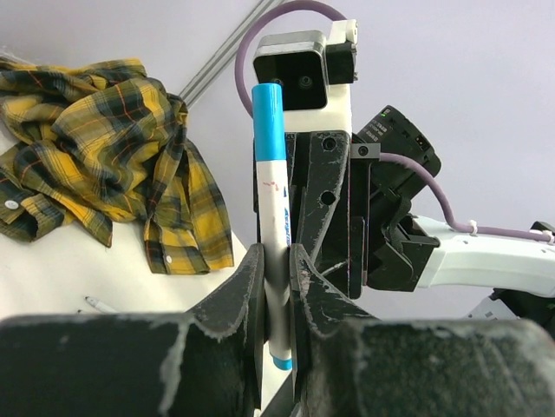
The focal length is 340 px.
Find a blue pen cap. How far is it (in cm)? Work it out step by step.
Location: (269, 121)
Opposite edges: (266, 83), (270, 159)
Span in pixels = √((270 - 266)² + (159 - 83)²) = 76 px
Actual span ≈ 2.9 cm
Depth = focal length · actual span / span in pixels = 340 · 2.9 / 76 = 13.0 cm
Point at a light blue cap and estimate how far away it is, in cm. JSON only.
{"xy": [282, 364], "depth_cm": 13.6}
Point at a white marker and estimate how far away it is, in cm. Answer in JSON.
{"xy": [95, 303], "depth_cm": 38.3}
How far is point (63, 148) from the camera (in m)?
0.439
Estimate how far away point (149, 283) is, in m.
0.476
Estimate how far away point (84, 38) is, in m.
0.630
